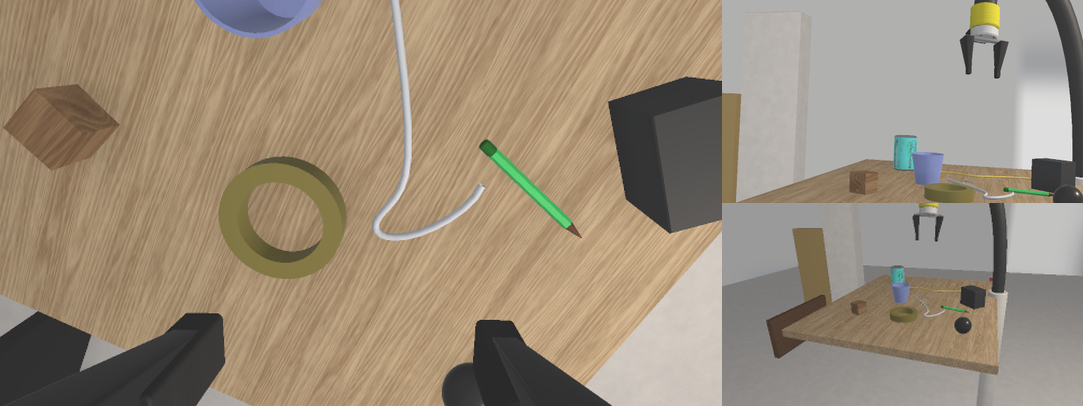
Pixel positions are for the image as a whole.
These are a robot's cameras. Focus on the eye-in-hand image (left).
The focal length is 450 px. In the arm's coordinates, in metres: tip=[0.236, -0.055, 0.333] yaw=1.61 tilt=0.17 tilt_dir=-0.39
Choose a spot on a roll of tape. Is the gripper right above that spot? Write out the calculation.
Roll of tape: at (256, 245)
Spot straight below the gripper: (403, 139)
Error right in the picture: about -0.132 m
Error up in the picture: about -0.102 m
Picture right, in the arm's axes = (cos(yaw), sin(yaw)) = (cos(1.61), sin(1.61)) = (-0.039, 0.999)
Picture up, in the arm's axes = (-sin(yaw), cos(yaw)) = (-0.999, -0.039)
Move = error right * picture right + error up * picture up = -0.132 * (-0.039, 0.999) + (-0.102) * (-0.999, -0.039) = (0.107, -0.128) m
New position = tip + move = (0.236, -0.055) + (0.107, -0.128) = (0.343, -0.183) m
Length of the move = sqrt(0.107^2 + (-0.128)^2) = 0.167 m
Lined up (within 0.02 m)? 0.167 >= 0.02, so no
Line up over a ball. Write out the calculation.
Ball: at (464, 395)
Spot straight below the gripper: (403, 139)
Error right in the picture: about 0.066 m
Error up in the picture: about -0.227 m
Picture right, in the arm's axes = (cos(yaw), sin(yaw)) = (cos(1.61), sin(1.61)) = (-0.039, 0.999)
Picture up, in the arm's axes = (-sin(yaw), cos(yaw)) = (-0.999, -0.039)
Move = error right * picture right + error up * picture up = 0.066 * (-0.039, 0.999) + (-0.227) * (-0.999, -0.039) = (0.224, 0.075) m
New position = tip + move = (0.236, -0.055) + (0.224, 0.075) = (0.460, 0.020) m
Length of the move = sqrt(0.224^2 + 0.075^2) = 0.236 m
Lined up before the move (within 0.02 m)? 0.236 >= 0.02, so no
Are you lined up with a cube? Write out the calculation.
Cube: at (60, 125)
Spot straight below the gripper: (403, 139)
Error right in the picture: about -0.266 m
Error up in the picture: about 0.007 m
Picture right, in the arm's axes = (cos(yaw), sin(yaw)) = (cos(1.61), sin(1.61)) = (-0.039, 0.999)
Picture up, in the arm's axes = (-sin(yaw), cos(yaw)) = (-0.999, -0.039)
Move = error right * picture right + error up * picture up = -0.266 * (-0.039, 0.999) + 0.007 * (-0.999, -0.039) = (0.003, -0.266) m
New position = tip + move = (0.236, -0.055) + (0.003, -0.266) = (0.239, -0.321) m
Length of the move = sqrt(0.003^2 + (-0.266)^2) = 0.266 m
Lined up (within 0.02 m)? 0.266 >= 0.02, so no
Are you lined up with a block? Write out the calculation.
Block: at (687, 150)
Spot straight below the gripper: (403, 139)
Error right in the picture: about 0.192 m
Error up in the picture: about 0.014 m (measured in the arm's xy plane; from this camera angle, the point appears below the landing spot)
Picture right, in the arm's axes = (cos(yaw), sin(yaw)) = (cos(1.61), sin(1.61)) = (-0.039, 0.999)
Picture up, in the arm's axes = (-sin(yaw), cos(yaw)) = (-0.999, -0.039)
Move = error right * picture right + error up * picture up = 0.192 * (-0.039, 0.999) + 0.014 * (-0.999, -0.039) = (-0.021, 0.191) m
New position = tip + move = (0.236, -0.055) + (-0.021, 0.191) = (0.215, 0.136) m
Length of the move = sqrt((-0.021)^2 + 0.191^2) = 0.192 m
Lined up (within 0.02 m)? 0.192 >= 0.02, so no
